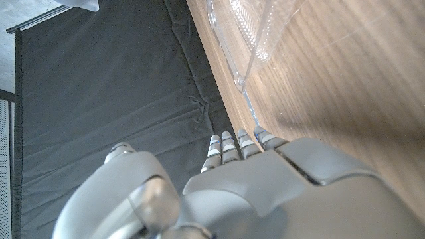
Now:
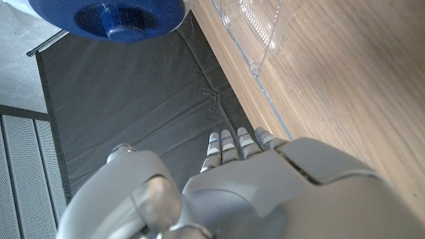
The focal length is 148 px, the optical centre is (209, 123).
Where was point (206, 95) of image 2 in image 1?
[194, 104]
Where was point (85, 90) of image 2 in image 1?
[62, 78]
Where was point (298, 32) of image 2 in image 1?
[298, 39]
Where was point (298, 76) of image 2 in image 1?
[293, 101]
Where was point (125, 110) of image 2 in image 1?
[102, 107]
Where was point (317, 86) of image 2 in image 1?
[317, 120]
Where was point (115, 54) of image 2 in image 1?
[102, 44]
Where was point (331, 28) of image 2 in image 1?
[352, 33]
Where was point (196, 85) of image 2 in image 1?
[184, 92]
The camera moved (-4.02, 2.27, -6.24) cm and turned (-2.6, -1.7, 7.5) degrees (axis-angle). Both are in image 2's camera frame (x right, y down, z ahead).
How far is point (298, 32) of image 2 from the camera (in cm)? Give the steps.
Same point in image 1: (298, 39)
Lens distortion: small, but non-square pixels can throw off triangulation
Depth ≈ 18.1 cm
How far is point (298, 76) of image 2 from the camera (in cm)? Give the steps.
Same point in image 1: (293, 101)
Lens distortion: small
With the camera's turn undone = (293, 101) rotated by (2.6, 1.7, -7.5) degrees = (296, 82)
Disparity in y = 82 - 76 = 6 px, too small to triangulate
Depth ≈ 21.6 cm
